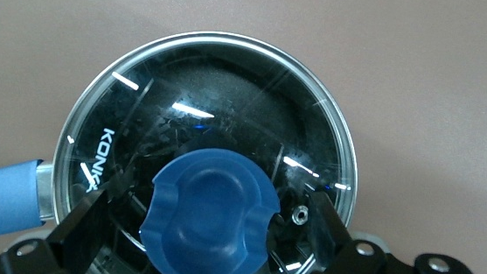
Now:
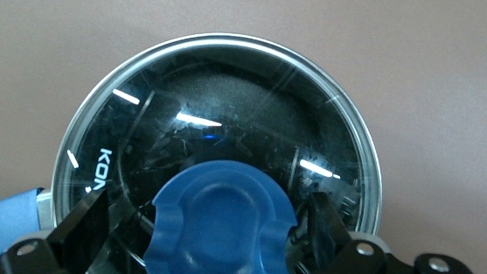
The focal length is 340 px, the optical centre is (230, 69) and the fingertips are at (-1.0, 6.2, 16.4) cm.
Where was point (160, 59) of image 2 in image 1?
[166, 51]
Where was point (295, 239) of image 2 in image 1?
[274, 225]
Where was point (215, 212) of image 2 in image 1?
[207, 195]
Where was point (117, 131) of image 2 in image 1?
[121, 114]
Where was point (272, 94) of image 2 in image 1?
[264, 93]
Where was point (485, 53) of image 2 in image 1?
[464, 74]
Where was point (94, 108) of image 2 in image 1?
[100, 90]
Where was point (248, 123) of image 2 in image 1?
[240, 118]
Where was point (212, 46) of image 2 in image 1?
[215, 43]
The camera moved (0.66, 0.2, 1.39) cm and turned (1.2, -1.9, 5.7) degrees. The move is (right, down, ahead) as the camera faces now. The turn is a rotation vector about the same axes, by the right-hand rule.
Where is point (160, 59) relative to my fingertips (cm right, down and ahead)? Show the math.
Match in image 1: (166, 51)
Lens distortion: small
Without the rotation = (166, 51) rotated by (-1.2, 1.9, -5.7) degrees = (177, 64)
Parallax in x = 177 - 160 = 17 px
Pixels from centre = 177 - 230 = -53 px
Depth = (focal length × move right - pixels from centre × move ahead) / parallax = (340 × 0.66 - (-53) × 1.39) / 17 = (224.4 - (-73.67)) / 17 = 298.07 / 17 = 17.5 cm
Right of the camera = (x - centre x) × depth / focal length = (160 - 230) × 17.5 / 340 = -3.6 cm
Down from the camera = (y - centre y) × depth / focal length = (59 - 69) × 17.5 / 340 = -0.5 cm
Offset = (right, down, depth) - fingertips = (-3.6, -0.5, 17.5) - (-1.0, 6.2, 16.4) = (-2.6, -6.7, 1.1) cm
Between the fingers? no
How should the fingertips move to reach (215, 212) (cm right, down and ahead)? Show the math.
Match in image 1: (207, 195)
Lens distortion: small
Without the rotation = (207, 195) rotated by (-1.2, 1.9, -5.7) degrees = (231, 204)
Parallax in x = 231 - 215 = 16 px
Pixels from centre = 231 - 230 = 1 px
Depth = (focal length × move right - pixels from centre × move ahead) / parallax = (340 × 0.66 - 1 × 1.39) / 16 = (224.4 - 1.39) / 16 = 223.01 / 16 = 13.9 cm
Right of the camera = (x - centre x) × depth / focal length = (215 - 230) × 13.9 / 340 = -0.6 cm
Down from the camera = (y - centre y) × depth / focal length = (212 - 69) × 13.9 / 340 = 5.8 cm
Offset = (right, down, depth) - fingertips = (-0.6, 5.8, 13.9) - (-1.0, 6.2, 16.4) = (0.4, -0.4, -2.5) cm
Between the fingers? yes
